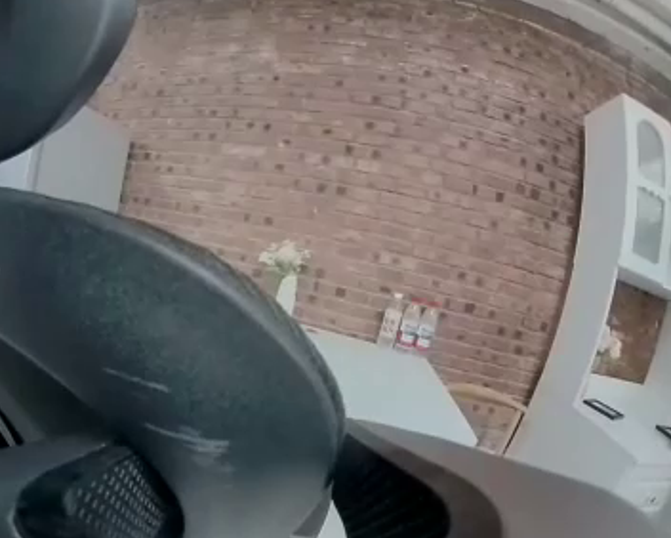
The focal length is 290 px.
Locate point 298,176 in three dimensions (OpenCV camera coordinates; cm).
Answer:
(-14.8, -39.8, 120.6)

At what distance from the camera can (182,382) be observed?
0.056m

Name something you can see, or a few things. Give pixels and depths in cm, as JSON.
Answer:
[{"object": "backrest", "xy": [126, 319], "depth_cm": 5.0}]

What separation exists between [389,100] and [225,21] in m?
0.945

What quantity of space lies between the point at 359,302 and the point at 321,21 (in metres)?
1.320

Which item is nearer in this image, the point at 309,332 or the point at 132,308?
the point at 132,308

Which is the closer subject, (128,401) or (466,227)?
(128,401)

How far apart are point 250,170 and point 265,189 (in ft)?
0.380

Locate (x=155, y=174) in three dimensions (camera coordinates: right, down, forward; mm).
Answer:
(-876, -495, 1218)

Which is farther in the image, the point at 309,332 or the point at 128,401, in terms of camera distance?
the point at 309,332

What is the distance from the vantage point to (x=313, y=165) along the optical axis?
1.202 meters

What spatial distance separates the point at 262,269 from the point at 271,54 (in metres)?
1.029

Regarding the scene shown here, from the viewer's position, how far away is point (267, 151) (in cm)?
120.3

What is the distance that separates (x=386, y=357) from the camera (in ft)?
3.539

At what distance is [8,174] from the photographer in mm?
614

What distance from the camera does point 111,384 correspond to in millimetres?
51

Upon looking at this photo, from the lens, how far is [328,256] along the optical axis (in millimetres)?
1221

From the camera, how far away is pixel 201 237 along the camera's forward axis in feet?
4.035
